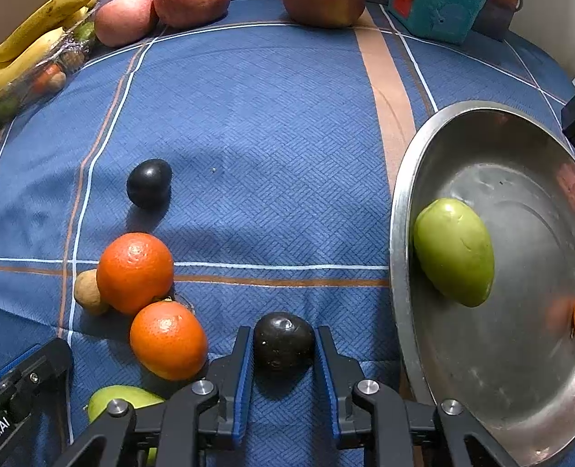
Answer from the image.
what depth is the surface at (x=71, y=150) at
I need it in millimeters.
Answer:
165 millimeters
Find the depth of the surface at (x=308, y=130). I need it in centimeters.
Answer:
15.4 centimeters
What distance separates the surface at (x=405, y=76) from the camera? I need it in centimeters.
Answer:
17.2 centimeters
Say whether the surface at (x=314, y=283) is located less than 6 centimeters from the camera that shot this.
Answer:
nope
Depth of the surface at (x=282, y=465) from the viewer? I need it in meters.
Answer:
0.100 meters
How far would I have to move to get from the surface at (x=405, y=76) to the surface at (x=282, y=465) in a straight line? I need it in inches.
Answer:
10.1 inches
